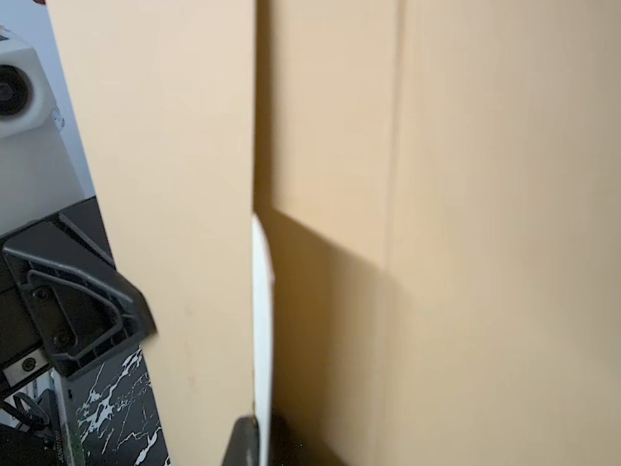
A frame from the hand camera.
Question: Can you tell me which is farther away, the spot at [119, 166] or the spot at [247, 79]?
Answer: spot at [119, 166]

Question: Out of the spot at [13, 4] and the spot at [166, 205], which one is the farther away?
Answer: spot at [13, 4]

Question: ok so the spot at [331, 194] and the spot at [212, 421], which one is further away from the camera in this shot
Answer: spot at [212, 421]

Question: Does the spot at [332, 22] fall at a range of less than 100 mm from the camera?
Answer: Yes

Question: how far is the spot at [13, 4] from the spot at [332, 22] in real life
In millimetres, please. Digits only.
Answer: 693

